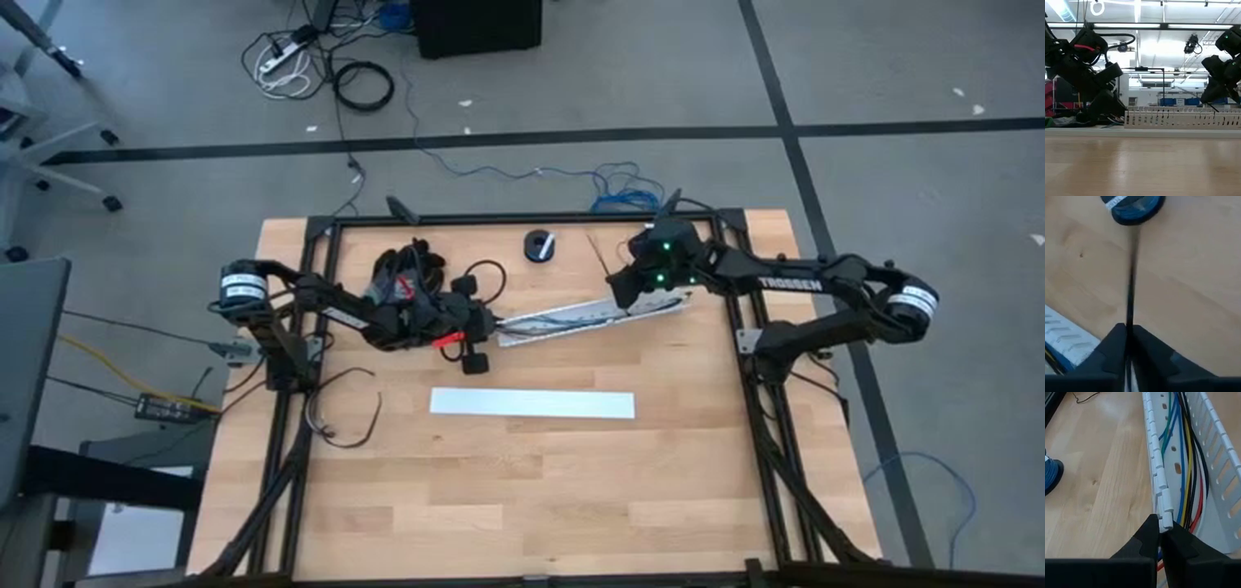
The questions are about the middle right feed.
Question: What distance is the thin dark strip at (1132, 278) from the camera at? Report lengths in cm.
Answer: 21.3 cm

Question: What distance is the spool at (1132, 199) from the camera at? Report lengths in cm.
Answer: 21.5 cm

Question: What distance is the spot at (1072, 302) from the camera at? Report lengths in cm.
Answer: 23.1 cm

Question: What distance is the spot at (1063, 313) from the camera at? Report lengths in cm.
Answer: 22.9 cm

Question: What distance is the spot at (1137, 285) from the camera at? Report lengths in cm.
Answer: 21.3 cm

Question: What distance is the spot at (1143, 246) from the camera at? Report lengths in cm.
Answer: 22.9 cm

